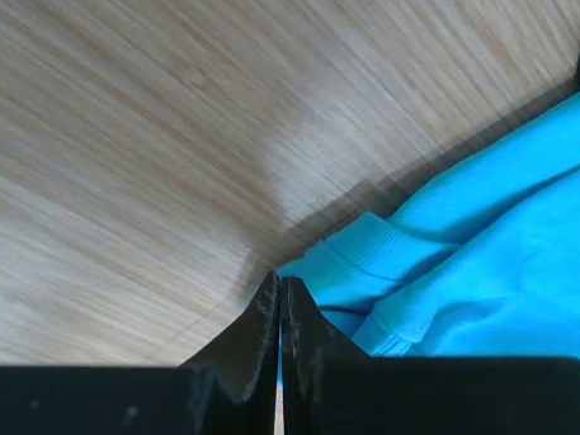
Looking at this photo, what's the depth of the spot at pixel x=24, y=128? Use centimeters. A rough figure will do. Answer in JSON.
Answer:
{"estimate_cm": 12}
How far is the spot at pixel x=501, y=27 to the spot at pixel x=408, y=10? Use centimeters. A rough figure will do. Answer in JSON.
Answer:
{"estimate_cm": 3}
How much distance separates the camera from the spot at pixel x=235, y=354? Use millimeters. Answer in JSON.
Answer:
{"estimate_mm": 87}
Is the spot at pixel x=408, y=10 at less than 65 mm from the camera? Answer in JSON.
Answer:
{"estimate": false}
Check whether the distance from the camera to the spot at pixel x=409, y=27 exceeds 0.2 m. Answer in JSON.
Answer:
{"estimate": false}
